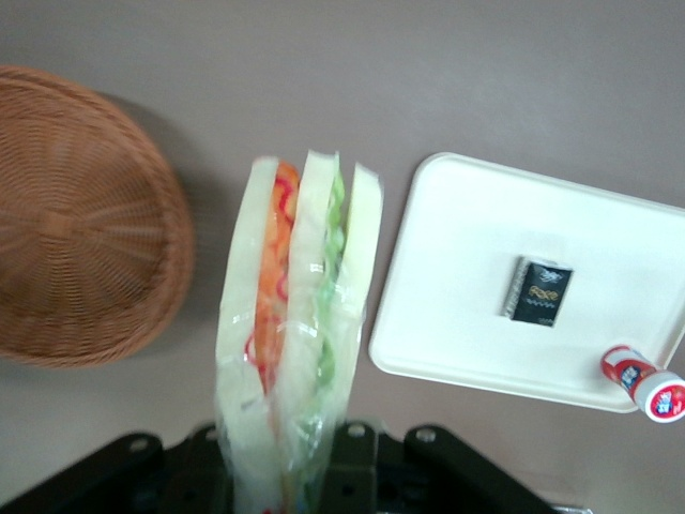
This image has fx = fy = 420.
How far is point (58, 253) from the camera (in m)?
0.446
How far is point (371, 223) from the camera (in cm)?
14.9
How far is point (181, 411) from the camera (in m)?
0.524
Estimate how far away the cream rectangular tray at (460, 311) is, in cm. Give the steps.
Real size ≈ 27.3 cm
Edges: (513, 394), (565, 181)
Size in the image = √((565 − 513)² + (394 − 181)²) = 219 px
Distance from the camera = focal length × real size / size in the image = 420 × 27.3 / 219 = 52.4 cm
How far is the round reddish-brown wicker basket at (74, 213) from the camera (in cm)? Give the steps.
Real size ≈ 26.8 cm
Edges: (97, 93), (97, 363)
Size in the image = 363 − 93 = 270 px
Distance from the camera = focal length × real size / size in the image = 420 × 26.8 / 270 = 41.7 cm
